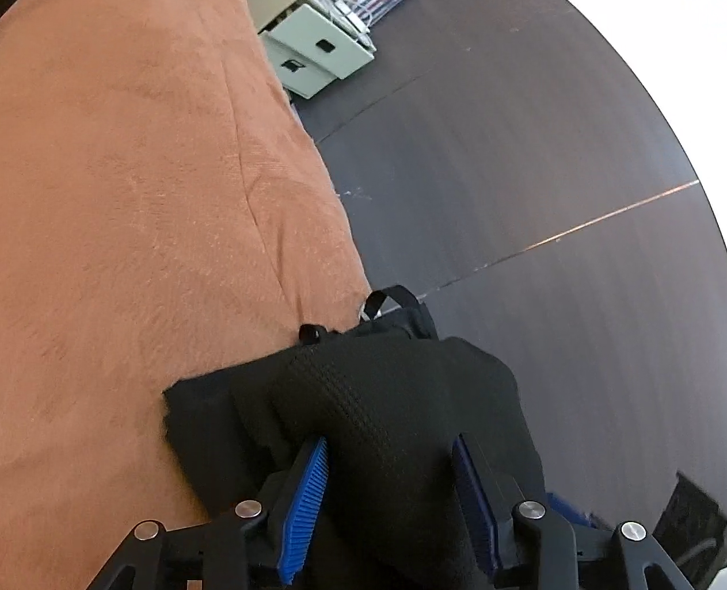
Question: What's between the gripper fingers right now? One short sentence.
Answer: A bunched-up piece of black fabric is between the fingers.

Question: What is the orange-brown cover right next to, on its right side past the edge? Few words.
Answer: A dark floor with a seam line

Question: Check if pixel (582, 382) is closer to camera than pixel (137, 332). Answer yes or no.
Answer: No.

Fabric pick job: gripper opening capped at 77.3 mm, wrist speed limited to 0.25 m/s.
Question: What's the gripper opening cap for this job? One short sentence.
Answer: The gripper opening is capped at 77.3 mm.

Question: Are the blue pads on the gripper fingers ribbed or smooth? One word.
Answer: Ribbed

